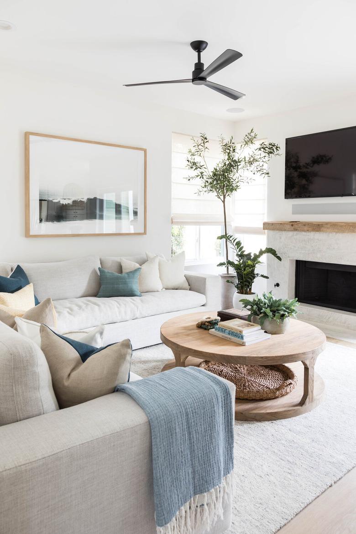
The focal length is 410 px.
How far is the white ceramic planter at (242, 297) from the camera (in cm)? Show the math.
Edge pixels: (233, 295), (255, 295)
Physical span ≈ 24.6 cm
Span in pixels = 255 - 233 = 22 px
Distance = focal length · physical span / span in pixels = 410 · 24.6 / 22 = 458.5 cm
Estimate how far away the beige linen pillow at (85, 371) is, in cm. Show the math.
Edge pixels: (41, 351), (132, 351)
Physical span ≈ 29.4 cm
Span in pixels = 132 - 41 = 91 px
Distance = focal length · physical span / span in pixels = 410 · 29.4 / 91 = 132.5 cm
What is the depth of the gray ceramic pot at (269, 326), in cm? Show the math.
Edge pixels: (250, 320), (288, 323)
Physical span ≈ 26.4 cm
Span in pixels = √((288 - 250)² + (323 - 320)²) = 38 px
Distance = focal length · physical span / span in pixels = 410 · 26.4 / 38 = 284.8 cm
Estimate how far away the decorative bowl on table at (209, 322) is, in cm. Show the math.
Edge pixels: (197, 327), (219, 318)
Physical span ≈ 17.9 cm
Span in pixels = √((219 - 197)² + (327 - 318)²) = 24 px
Distance = focal length · physical span / span in pixels = 410 · 17.9 / 24 = 305.8 cm
